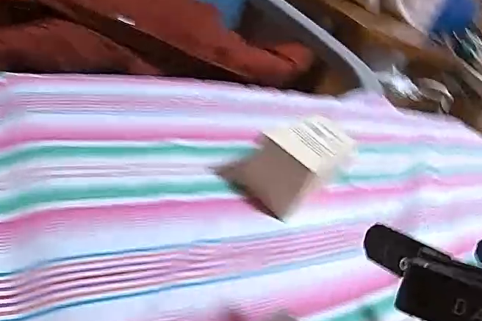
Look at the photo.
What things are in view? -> A striped cloth, a small tan and cream box, rust-red fabric, a grey curved rim, some background clutter and part of a black device.
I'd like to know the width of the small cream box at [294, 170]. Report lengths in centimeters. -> Around 5.5 cm
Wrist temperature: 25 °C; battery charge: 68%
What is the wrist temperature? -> 25 °C
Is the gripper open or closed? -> Can't tell from this view
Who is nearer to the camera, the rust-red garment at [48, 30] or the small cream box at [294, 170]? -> The small cream box
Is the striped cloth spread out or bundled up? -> The striped cloth is spread out mostly flat.
